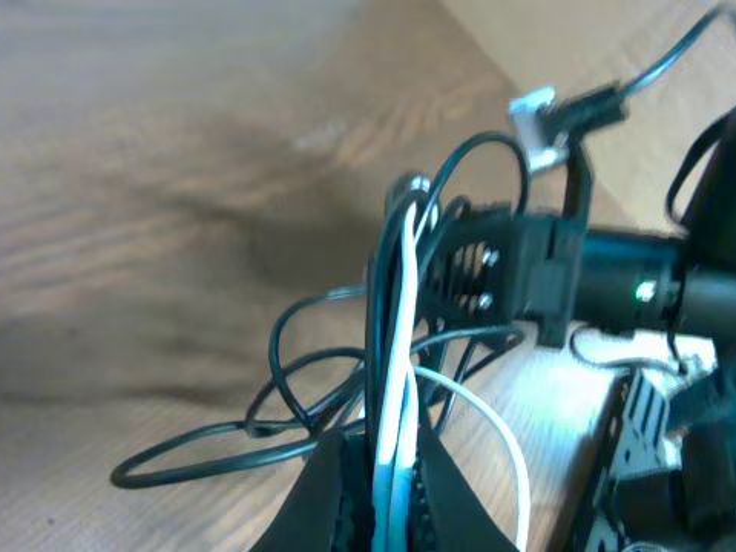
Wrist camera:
**what depth is the point at 732,68 at
[A] 23cm
[B] 47cm
[C] 33cm
[D] 67cm**
D

**How far does the point at 282,477 lie from the point of view of this shot?
[A] 7cm
[B] 33cm
[C] 15cm
[D] 71cm**
B

**What's the as-the-crow-flies distance from the point at 304,333 to the point at 118,397?
[A] 24cm
[B] 14cm**
B

**what depth is the point at 304,333 at
[A] 39cm
[B] 26cm
[C] 18cm
[D] 12cm**
A

**Is the distance from the camera to the point at 118,397 smaller than the distance from the camera to the point at 529,499?
[A] Yes
[B] No**
A

**Is the point at 417,505 in excess of 10cm from the lens?
[A] No
[B] Yes**
A

**For this image, determine the depth of the point at 471,77.
[A] 79cm
[B] 116cm**
A

